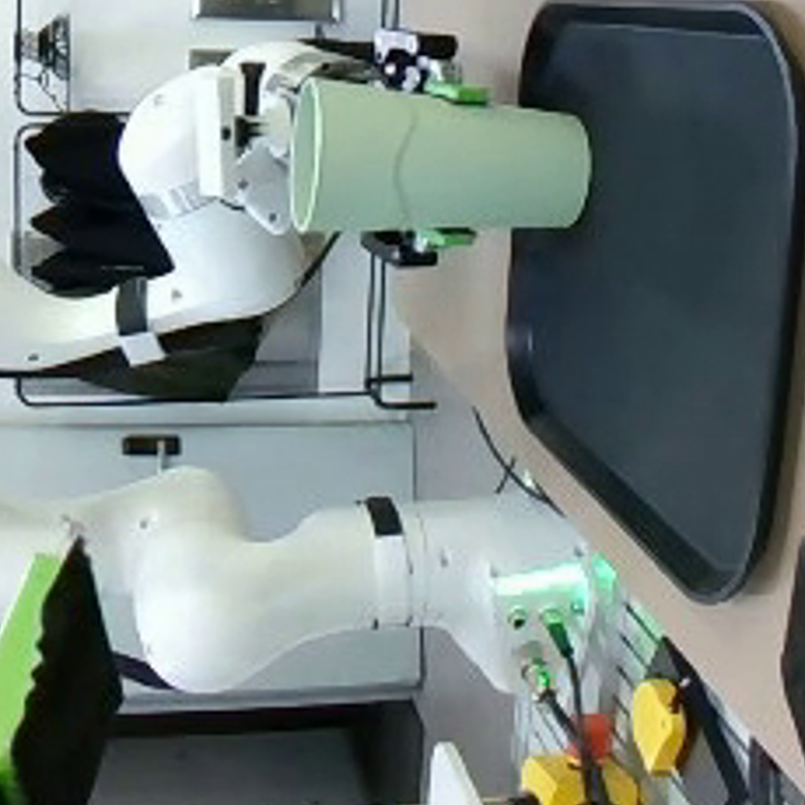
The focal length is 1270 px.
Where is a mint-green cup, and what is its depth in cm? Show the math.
Position in the image: (383, 162)
Edges: (292, 155), (586, 155)
Size in the image = 586 - 292 = 294 px
Actual size ~ 16.5 cm
Distance = focal length * actual size / size in the image = 1270 * 16.5 / 294 = 71.3 cm
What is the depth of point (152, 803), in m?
5.259
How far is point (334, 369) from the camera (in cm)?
462.3
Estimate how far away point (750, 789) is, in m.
0.778
